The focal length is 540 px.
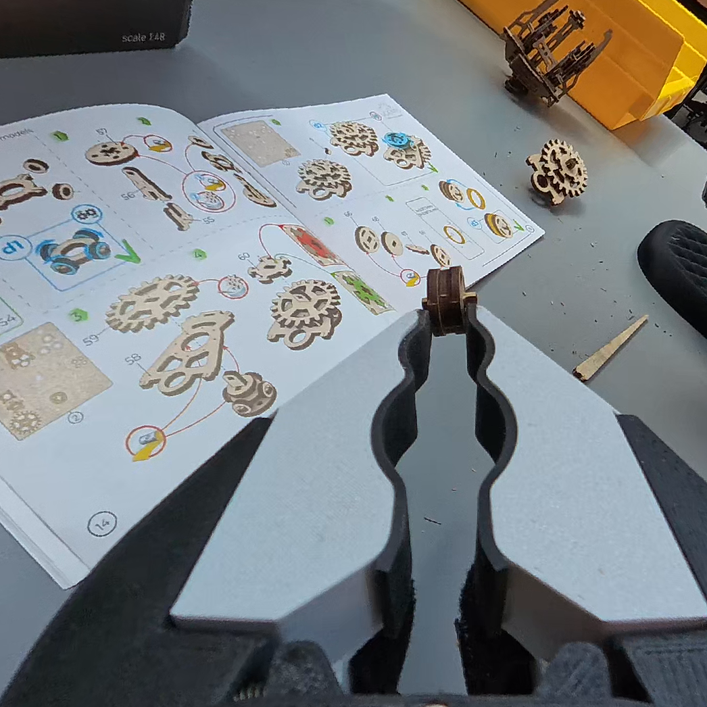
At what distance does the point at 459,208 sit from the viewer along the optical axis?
1.045ft

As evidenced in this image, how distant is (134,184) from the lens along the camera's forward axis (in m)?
0.214

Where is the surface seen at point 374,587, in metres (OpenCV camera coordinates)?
(0.003, 0.030, 0.070)

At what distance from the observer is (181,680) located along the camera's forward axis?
0.205ft

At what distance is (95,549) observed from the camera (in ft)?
0.492

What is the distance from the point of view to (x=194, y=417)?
174 millimetres

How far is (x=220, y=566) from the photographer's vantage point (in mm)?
74

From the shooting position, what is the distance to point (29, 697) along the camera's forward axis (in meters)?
0.064

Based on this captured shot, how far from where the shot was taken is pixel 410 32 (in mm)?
460

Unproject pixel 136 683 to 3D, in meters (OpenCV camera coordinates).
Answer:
(-0.022, 0.036, 0.063)

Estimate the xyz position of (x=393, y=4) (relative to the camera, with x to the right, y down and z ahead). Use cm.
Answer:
(4.0, -30.5, 48.4)

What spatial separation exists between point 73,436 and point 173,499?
9.1 centimetres

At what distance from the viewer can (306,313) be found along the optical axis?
204 mm
